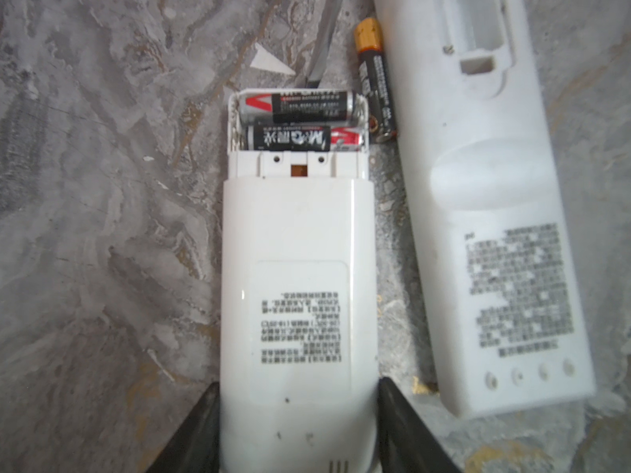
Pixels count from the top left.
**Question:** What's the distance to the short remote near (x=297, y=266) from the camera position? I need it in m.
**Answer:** Around 0.09 meters

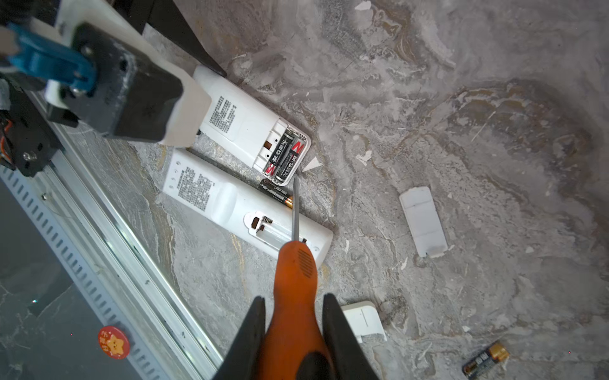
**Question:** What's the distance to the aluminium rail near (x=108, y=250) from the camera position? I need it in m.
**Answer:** Around 0.28 meters

